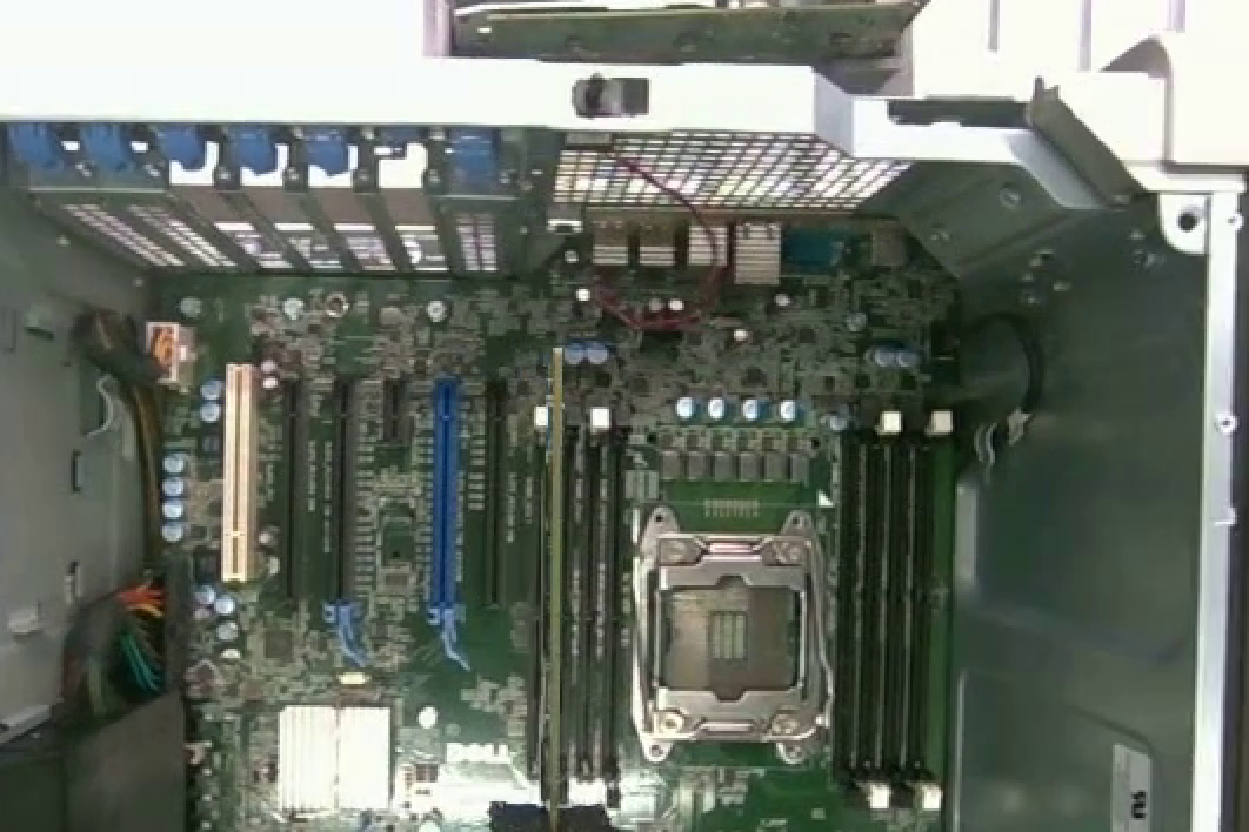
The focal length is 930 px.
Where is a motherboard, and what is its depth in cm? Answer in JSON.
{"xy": [739, 560], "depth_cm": 37.2}
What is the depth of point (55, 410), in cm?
30.7
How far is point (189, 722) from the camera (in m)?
0.379
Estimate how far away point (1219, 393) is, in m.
0.229
